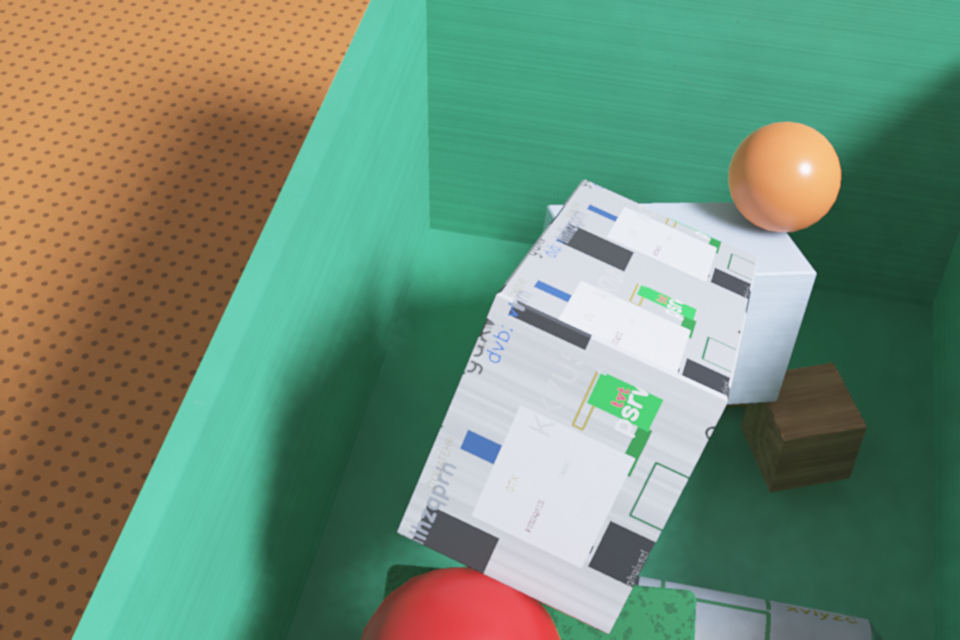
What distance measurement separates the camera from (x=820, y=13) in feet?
1.869

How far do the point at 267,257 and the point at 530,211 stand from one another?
25.1cm

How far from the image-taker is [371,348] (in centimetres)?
61.1

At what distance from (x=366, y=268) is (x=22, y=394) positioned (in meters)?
0.174

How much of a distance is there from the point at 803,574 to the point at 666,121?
203 millimetres

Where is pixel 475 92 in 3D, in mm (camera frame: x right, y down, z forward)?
(-2, -102, 635)

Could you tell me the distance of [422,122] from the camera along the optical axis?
641 mm

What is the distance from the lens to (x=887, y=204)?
631 millimetres

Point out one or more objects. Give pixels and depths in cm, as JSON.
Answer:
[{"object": "ball", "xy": [784, 177], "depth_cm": 53.4}, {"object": "cube", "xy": [805, 430], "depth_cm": 57.1}]

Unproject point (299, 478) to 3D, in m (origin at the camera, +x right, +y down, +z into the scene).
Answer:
(-0.066, 0.058, 0.522)

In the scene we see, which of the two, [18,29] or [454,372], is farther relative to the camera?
[18,29]

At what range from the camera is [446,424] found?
1.289 feet

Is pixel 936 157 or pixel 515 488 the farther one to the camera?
pixel 936 157

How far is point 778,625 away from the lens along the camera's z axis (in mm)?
490

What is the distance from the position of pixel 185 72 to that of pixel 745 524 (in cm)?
40.8

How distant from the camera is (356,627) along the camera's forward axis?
547mm

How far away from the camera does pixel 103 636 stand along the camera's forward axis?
1.161ft
